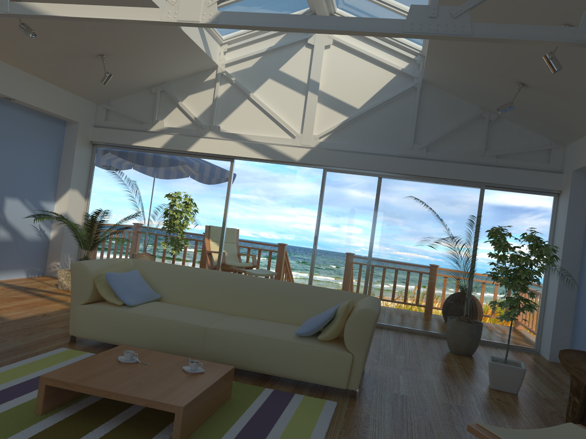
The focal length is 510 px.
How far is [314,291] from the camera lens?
4348mm

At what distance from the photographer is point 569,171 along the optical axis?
5926mm

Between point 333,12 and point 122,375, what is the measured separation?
5568 millimetres

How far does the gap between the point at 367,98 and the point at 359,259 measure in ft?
7.02

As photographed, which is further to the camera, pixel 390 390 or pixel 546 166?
pixel 546 166

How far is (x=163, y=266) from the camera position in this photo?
4.64m

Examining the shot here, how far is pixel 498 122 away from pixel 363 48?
6.56 feet

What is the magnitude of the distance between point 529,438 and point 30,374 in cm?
283

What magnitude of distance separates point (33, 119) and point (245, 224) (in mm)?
7340

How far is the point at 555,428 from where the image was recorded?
2.26 m

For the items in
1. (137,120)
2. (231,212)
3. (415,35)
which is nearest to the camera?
(415,35)

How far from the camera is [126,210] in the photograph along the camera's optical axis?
291 inches

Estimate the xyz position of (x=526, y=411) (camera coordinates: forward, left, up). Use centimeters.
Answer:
(381, -175, -144)

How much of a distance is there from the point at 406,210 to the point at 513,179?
135cm

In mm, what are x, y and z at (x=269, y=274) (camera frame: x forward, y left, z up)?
(7535, 344, -811)

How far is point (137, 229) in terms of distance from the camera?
7.35 meters

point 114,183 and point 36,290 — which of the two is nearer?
point 36,290

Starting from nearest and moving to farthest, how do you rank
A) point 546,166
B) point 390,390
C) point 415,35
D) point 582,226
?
point 415,35, point 390,390, point 582,226, point 546,166

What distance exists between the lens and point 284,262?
8966 millimetres

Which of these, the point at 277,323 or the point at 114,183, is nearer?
the point at 277,323

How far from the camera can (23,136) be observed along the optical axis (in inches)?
252

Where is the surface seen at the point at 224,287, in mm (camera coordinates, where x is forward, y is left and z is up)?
(4425, 596, -591)

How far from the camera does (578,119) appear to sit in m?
5.23
